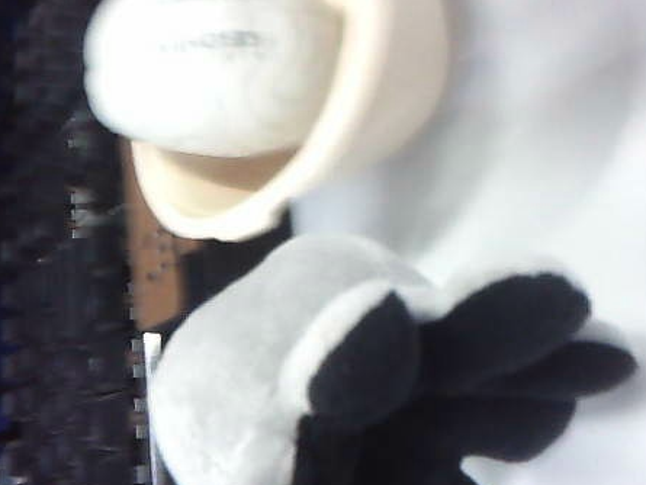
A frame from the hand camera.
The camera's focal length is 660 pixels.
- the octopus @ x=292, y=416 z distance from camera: 10 cm
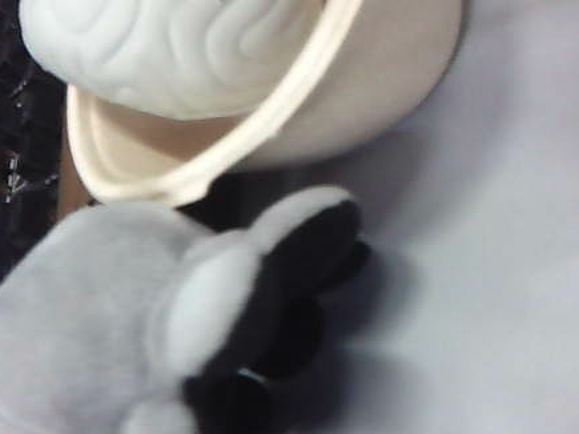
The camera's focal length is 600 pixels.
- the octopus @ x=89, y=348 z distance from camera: 10 cm
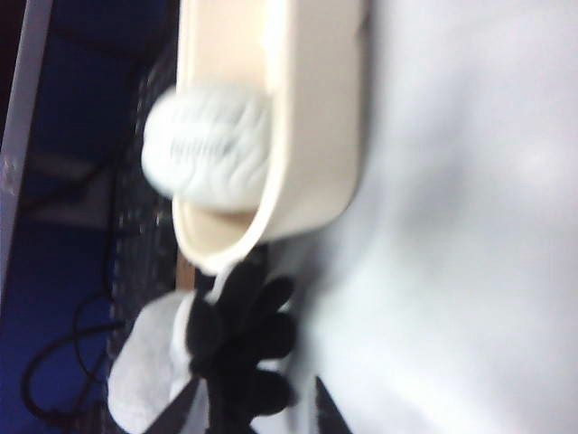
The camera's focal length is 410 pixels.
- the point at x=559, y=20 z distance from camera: 10 cm
